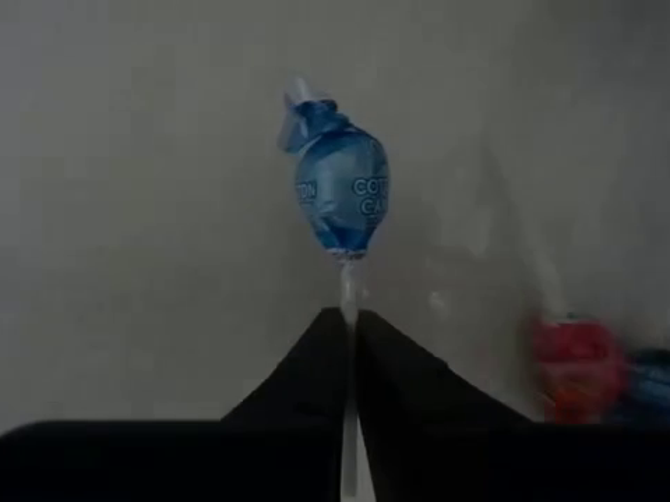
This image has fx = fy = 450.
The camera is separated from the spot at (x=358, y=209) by 9 centimetres.
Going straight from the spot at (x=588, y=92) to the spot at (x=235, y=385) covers 13 centimetres.
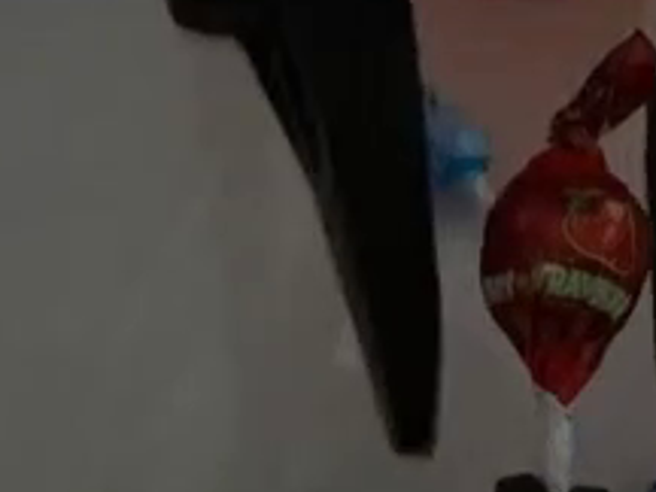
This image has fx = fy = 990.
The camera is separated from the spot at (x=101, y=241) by 28 centimetres.
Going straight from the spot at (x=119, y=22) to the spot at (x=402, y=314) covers 25 centimetres.
